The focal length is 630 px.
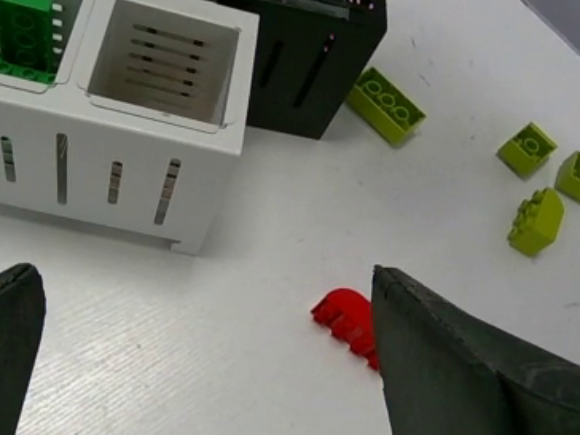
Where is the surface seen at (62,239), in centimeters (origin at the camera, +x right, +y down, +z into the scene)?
(-15.4, 1.5, 41.2)

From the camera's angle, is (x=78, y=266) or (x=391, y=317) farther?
(x=78, y=266)

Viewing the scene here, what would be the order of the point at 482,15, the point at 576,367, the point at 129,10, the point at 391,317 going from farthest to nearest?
the point at 482,15 > the point at 129,10 > the point at 391,317 > the point at 576,367

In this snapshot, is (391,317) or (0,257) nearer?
(391,317)

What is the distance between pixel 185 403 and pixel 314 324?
10.6cm

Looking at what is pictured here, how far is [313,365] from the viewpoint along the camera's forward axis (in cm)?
42.7

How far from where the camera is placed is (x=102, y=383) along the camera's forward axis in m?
0.378

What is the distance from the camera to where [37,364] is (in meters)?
0.371

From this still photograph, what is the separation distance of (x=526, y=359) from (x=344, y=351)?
1.161 ft

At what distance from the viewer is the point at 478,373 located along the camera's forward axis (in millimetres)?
86

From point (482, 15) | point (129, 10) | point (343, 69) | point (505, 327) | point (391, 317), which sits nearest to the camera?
point (391, 317)

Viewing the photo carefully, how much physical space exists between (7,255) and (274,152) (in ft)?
0.709

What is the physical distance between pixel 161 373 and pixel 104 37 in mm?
208

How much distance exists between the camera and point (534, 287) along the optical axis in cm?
51.4

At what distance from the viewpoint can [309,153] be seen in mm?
508

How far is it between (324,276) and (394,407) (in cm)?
33.1

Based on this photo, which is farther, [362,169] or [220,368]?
[362,169]

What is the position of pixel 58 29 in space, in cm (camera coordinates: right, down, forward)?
(-14.1, -11.5, 36.7)

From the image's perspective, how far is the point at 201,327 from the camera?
0.415m

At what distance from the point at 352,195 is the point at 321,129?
58 millimetres

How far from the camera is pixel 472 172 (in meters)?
0.551

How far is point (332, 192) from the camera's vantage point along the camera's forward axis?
19.59 inches

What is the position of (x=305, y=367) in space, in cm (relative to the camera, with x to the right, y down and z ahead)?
(0.9, 10.1, 42.5)
